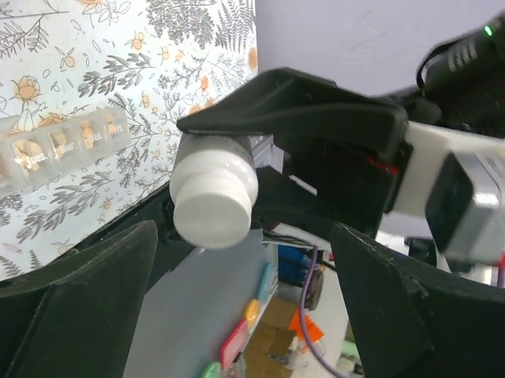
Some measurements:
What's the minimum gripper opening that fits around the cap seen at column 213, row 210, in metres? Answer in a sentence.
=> The physical width of the cap seen at column 213, row 210 comes out to 0.038 metres.
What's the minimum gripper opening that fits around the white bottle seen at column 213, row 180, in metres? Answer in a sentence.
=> The physical width of the white bottle seen at column 213, row 180 comes out to 0.048 metres.
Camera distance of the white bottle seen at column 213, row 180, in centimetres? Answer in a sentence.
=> The white bottle seen at column 213, row 180 lies at roughly 15.2 centimetres from the camera.
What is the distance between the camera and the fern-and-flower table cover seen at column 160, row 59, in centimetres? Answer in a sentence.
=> The fern-and-flower table cover seen at column 160, row 59 has a depth from the camera of 37.8 centimetres.
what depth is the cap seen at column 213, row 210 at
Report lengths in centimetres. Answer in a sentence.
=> The cap seen at column 213, row 210 has a depth from the camera of 15.2 centimetres.
